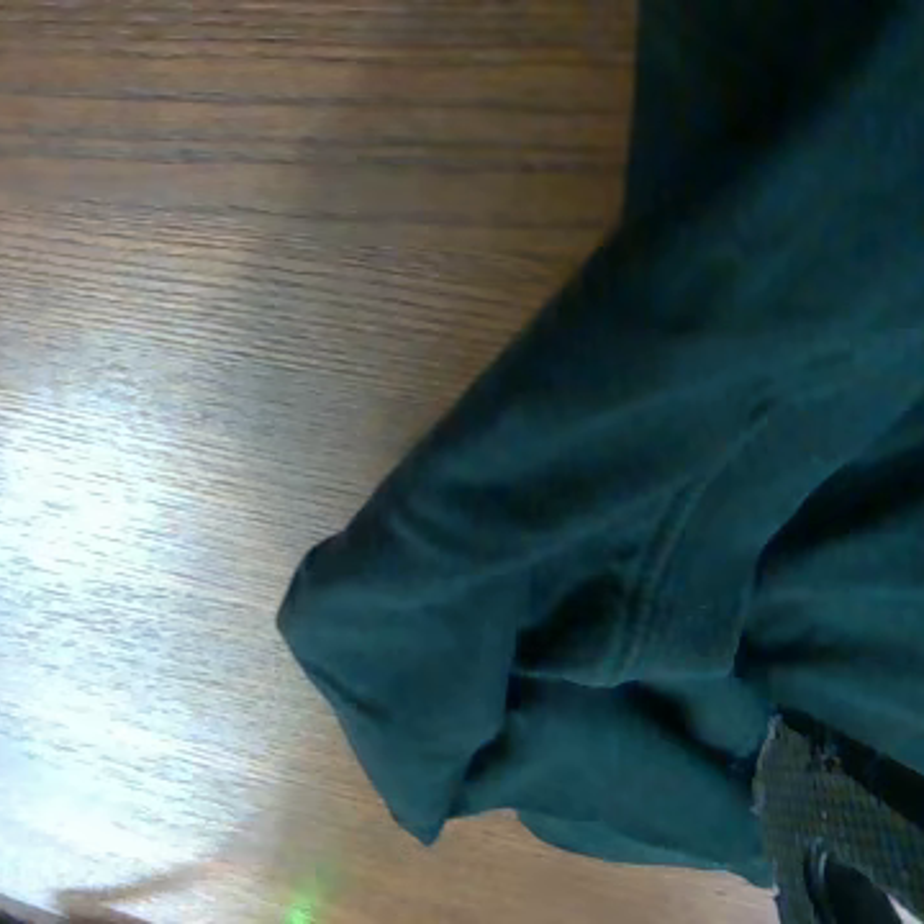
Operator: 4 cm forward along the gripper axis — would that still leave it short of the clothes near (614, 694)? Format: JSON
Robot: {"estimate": true}
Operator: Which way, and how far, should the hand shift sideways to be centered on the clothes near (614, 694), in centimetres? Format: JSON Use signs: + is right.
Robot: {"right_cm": 6.0}
